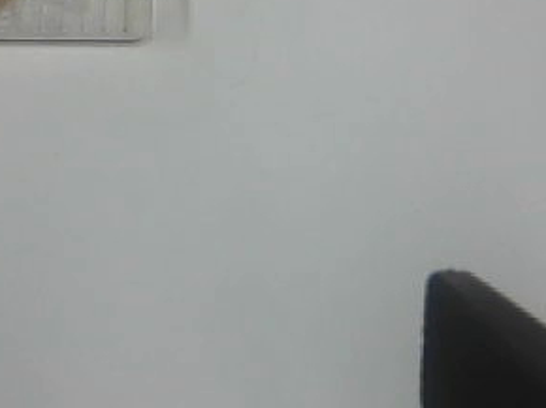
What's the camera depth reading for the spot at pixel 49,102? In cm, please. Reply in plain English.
Depth: 43.4 cm.
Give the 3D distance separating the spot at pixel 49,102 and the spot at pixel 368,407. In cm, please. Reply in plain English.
Just about 19.7 cm.
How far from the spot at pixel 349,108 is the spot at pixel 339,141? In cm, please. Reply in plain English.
Best guess: 2.2 cm.
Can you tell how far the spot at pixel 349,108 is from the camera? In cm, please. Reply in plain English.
Its depth is about 45.1 cm.
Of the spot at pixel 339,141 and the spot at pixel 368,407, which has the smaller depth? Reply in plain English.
The spot at pixel 368,407 is closer to the camera.
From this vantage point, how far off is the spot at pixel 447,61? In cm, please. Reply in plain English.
It's 47.5 cm away.
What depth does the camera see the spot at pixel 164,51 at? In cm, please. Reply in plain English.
Depth: 46.0 cm.
